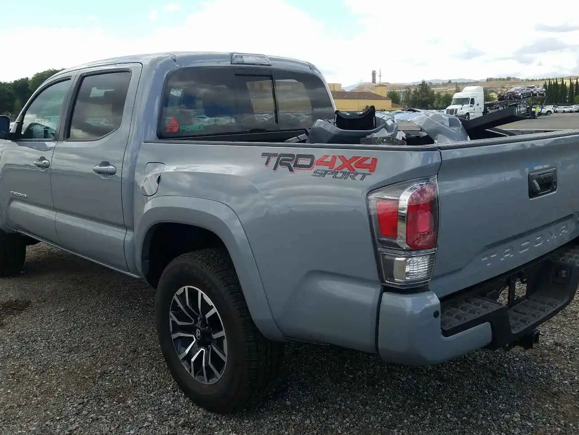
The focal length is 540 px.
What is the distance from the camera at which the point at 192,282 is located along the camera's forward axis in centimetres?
284

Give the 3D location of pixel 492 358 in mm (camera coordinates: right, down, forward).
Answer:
(1312, 907, 3488)

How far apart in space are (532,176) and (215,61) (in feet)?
7.11

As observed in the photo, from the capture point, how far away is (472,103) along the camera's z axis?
43.7 meters

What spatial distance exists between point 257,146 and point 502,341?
1.42 meters

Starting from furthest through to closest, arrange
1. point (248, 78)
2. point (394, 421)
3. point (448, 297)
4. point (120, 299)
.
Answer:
1. point (120, 299)
2. point (248, 78)
3. point (394, 421)
4. point (448, 297)

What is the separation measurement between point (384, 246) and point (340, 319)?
389 millimetres

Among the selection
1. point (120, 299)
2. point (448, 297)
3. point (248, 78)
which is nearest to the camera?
point (448, 297)

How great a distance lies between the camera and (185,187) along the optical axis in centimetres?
286

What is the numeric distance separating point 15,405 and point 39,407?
0.52 ft

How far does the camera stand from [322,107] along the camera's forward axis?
4.47 meters

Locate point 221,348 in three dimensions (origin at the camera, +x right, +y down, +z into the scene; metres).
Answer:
(-0.36, 0.69, 2.82)

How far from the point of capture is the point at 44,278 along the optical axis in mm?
5426

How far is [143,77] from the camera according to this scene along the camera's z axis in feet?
11.1

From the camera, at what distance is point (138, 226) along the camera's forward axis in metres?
3.20

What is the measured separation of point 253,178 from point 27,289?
3576 millimetres

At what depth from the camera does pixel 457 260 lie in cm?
227

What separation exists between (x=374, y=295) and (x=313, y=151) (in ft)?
2.18

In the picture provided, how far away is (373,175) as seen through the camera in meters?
2.13

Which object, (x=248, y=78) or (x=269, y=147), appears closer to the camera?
(x=269, y=147)

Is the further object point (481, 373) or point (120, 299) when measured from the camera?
point (120, 299)

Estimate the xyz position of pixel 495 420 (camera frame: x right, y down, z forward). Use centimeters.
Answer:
(108, 106, 282)
